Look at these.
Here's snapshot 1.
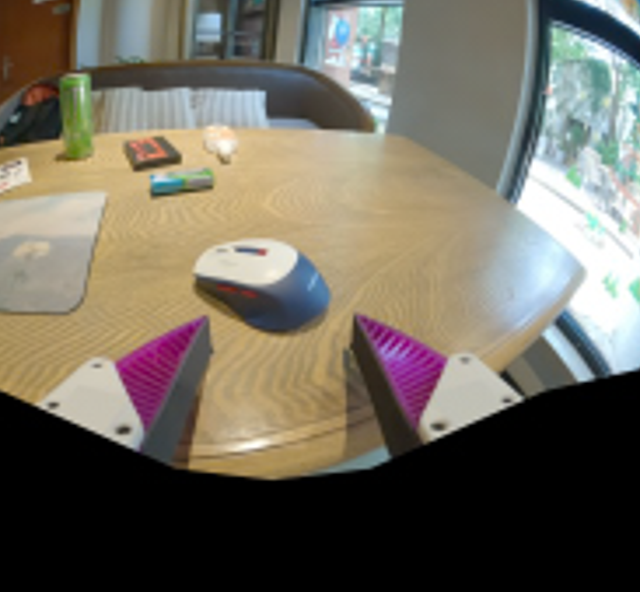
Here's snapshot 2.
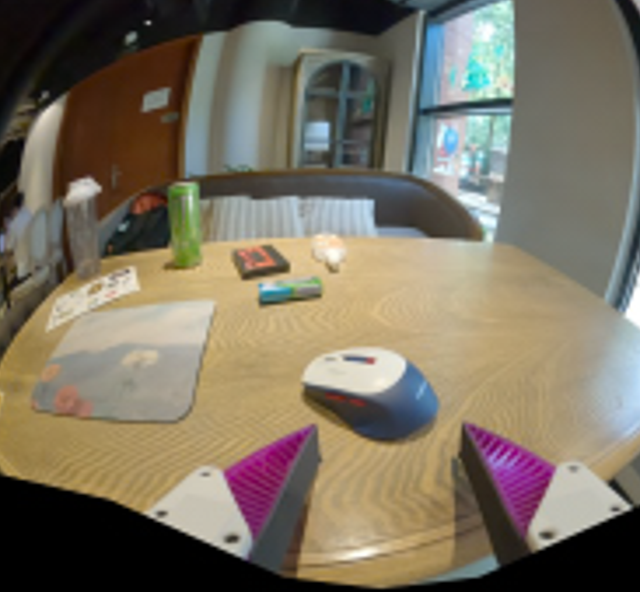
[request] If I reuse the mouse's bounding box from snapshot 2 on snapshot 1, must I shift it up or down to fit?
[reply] up
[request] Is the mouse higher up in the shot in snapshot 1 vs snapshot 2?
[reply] yes
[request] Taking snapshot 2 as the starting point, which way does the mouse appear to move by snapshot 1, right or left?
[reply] left
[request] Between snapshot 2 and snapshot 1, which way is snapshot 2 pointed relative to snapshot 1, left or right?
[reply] left
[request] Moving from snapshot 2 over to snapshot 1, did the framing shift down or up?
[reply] down
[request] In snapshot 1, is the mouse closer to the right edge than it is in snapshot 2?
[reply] no
